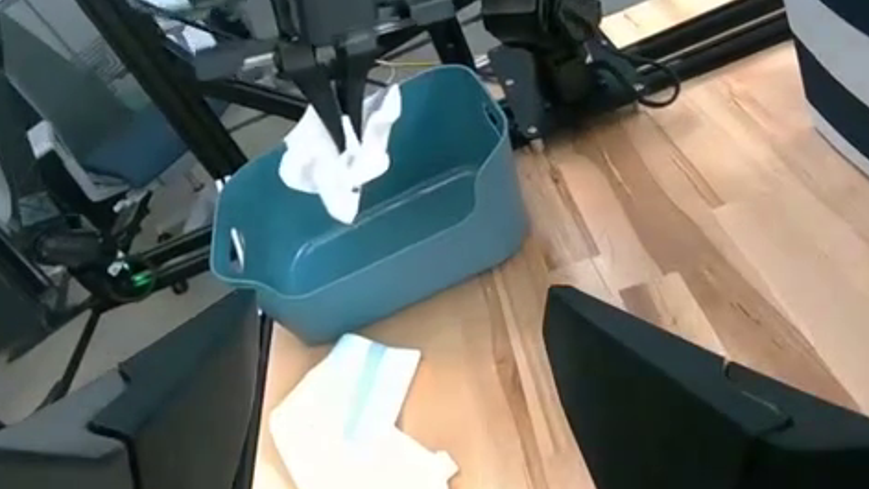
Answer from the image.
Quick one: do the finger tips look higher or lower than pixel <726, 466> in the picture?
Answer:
higher
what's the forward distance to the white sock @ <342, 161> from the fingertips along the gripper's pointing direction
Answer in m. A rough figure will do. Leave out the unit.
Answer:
0.31
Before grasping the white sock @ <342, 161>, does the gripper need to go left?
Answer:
yep
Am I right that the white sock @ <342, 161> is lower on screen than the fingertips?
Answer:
nope
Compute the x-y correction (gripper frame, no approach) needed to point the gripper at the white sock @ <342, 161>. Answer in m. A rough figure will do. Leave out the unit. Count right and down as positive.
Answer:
-0.02, 0.06
